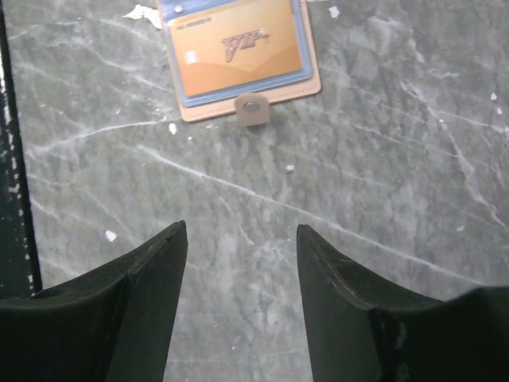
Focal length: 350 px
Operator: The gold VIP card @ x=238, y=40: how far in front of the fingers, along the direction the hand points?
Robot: 151mm.
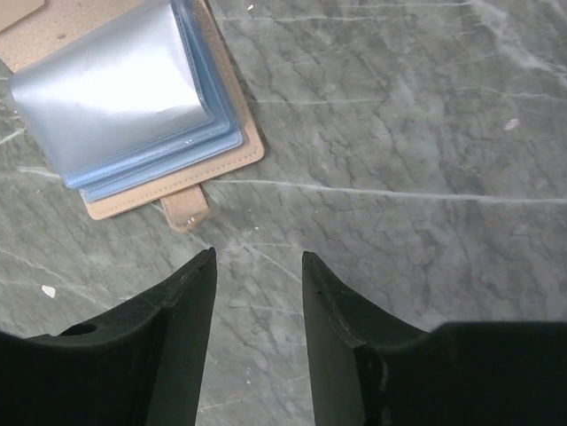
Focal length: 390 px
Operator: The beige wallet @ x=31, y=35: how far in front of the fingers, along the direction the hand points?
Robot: 103mm.
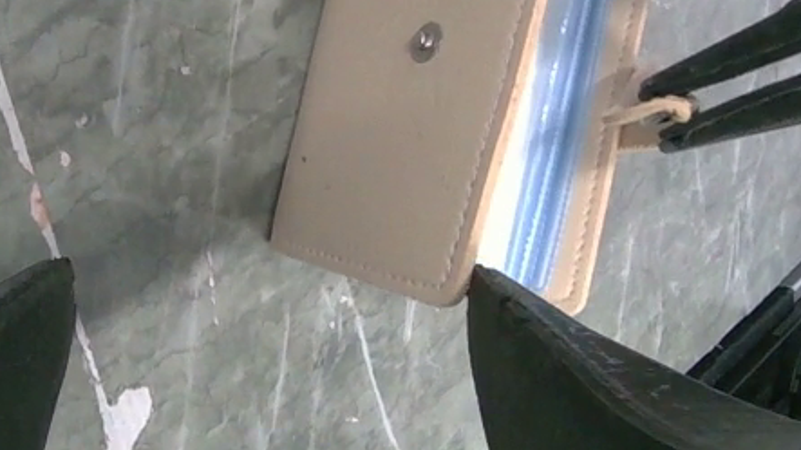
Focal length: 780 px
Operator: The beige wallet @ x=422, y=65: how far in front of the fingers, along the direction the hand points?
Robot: 50mm.
